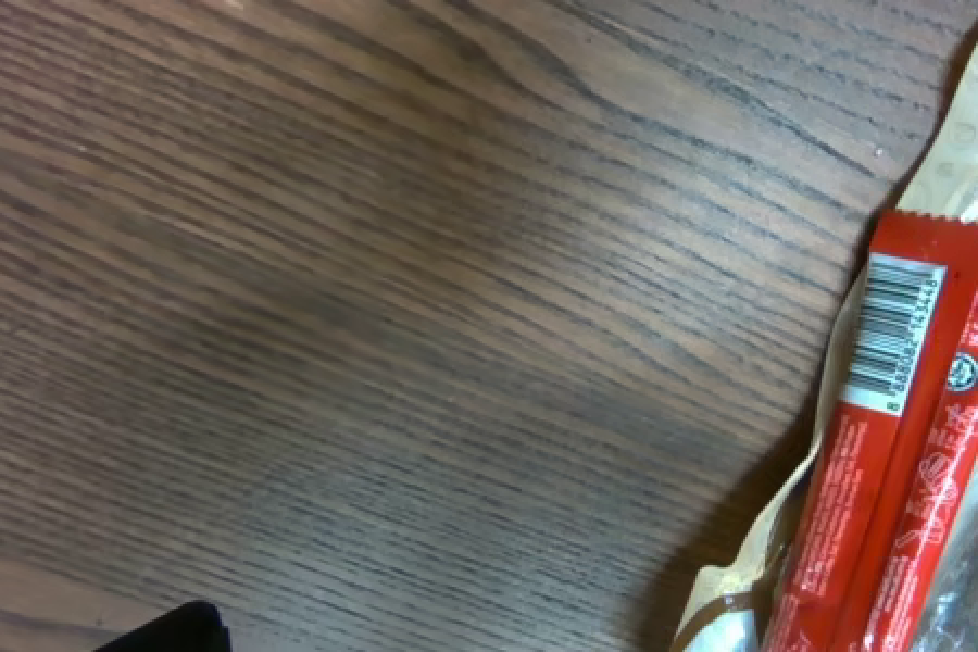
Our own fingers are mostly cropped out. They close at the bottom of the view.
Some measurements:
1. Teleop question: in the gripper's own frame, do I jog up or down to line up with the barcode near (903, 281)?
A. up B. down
A
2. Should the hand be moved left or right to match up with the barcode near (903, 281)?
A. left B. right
B
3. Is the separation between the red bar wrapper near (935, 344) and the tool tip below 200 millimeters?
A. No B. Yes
B
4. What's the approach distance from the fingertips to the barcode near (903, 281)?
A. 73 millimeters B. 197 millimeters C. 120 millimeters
A
